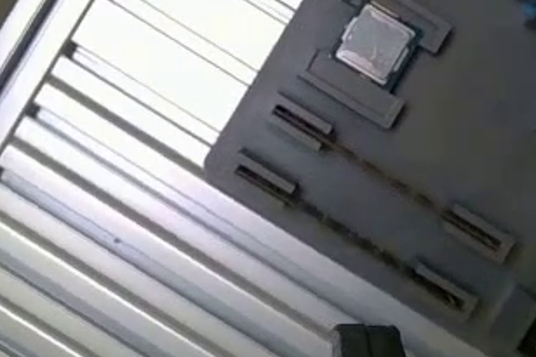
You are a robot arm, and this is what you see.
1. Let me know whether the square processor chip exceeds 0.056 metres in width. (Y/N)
N
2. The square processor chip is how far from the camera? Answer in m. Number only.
0.358
